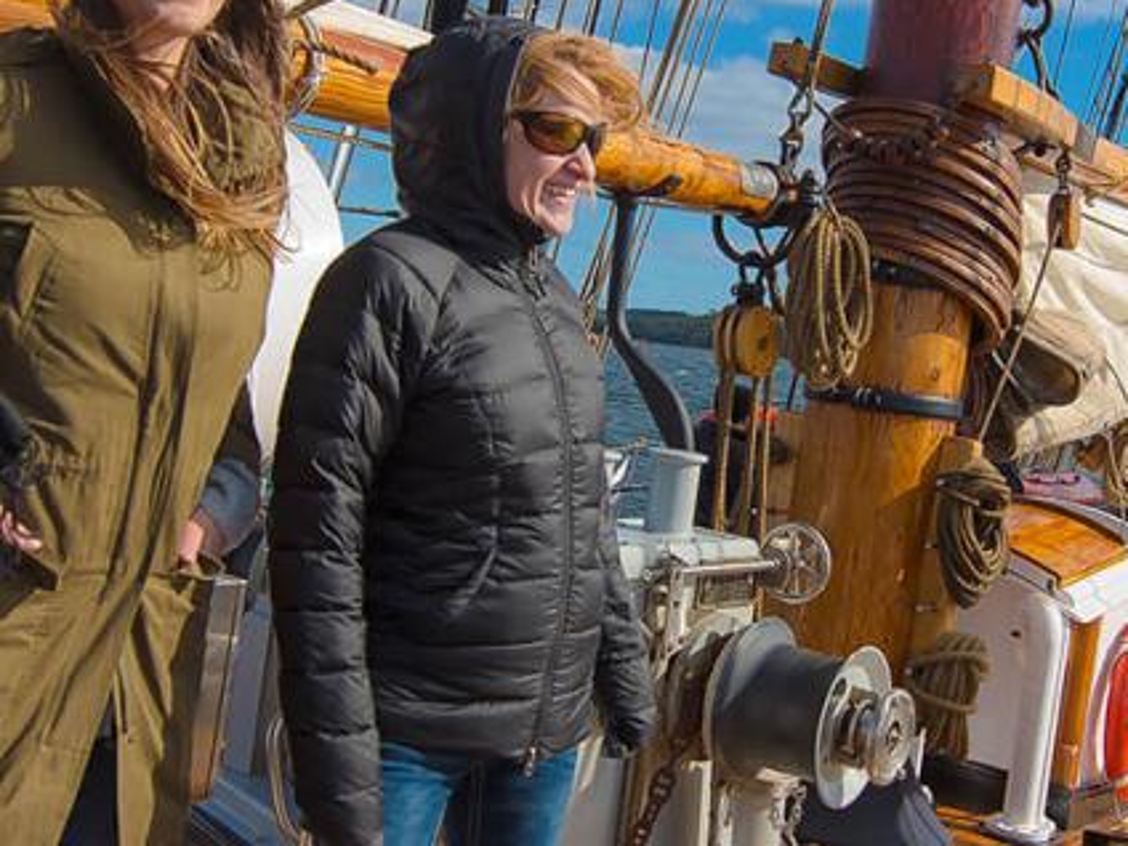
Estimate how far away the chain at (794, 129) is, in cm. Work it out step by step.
Endpoints: (805, 79), (785, 178)
Physical span ~ 25.3 cm
Span in pixels = sqrt((805 - 785)**2 + (178 - 79)**2) = 101 px
Focal length ~ 1700 px
Depth = focal length * physical span / span in pixels = 1700 * 25.3 / 101 = 425.8 cm
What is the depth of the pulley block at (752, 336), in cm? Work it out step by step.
Endpoints: (752, 301), (752, 380)
Physical span ~ 18.9 cm
Span in pixels = 380 - 301 = 79 px
Depth = focal length * physical span / span in pixels = 1700 * 18.9 / 79 = 406.7 cm
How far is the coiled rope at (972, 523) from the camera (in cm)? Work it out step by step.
Endpoints: (975, 455), (966, 610)
Physical span ~ 39.9 cm
Span in pixels = sqrt((975 - 966)**2 + (610 - 455)**2) = 155 px
Depth = focal length * physical span / span in pixels = 1700 * 39.9 / 155 = 437.6 cm
